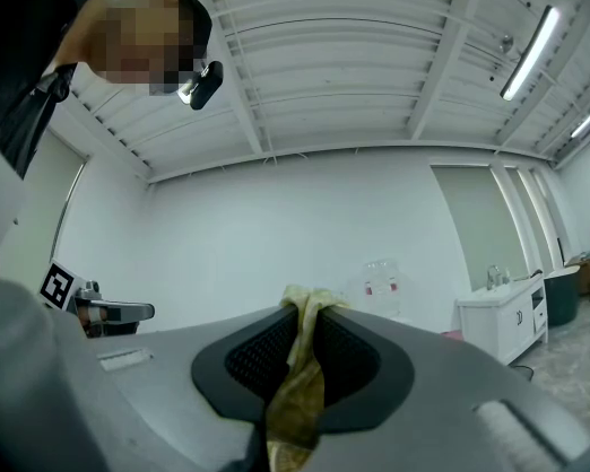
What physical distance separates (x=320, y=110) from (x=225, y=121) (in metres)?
1.045

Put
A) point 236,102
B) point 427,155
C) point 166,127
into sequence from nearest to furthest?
point 236,102, point 166,127, point 427,155

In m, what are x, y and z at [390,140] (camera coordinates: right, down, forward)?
(1.114, -1.130, 1.664)

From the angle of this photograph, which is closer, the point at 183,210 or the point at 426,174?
the point at 426,174

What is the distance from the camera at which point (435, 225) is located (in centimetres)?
146.4

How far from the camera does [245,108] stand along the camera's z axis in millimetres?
1376

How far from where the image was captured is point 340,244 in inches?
62.65

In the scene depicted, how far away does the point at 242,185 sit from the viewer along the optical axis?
6.611 feet

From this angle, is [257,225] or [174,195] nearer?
[257,225]

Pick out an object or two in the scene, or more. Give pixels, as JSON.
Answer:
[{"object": "cloth", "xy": [294, 377]}]

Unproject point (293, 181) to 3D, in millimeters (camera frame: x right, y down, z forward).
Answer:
(-25, -628, 1909)

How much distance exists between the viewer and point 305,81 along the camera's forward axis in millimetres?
1238

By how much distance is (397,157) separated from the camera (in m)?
1.793

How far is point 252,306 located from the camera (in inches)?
61.30

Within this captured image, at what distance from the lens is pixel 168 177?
216.4 centimetres

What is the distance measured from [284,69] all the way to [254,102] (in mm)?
443

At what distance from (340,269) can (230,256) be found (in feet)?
3.669

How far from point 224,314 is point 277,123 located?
2.076 meters
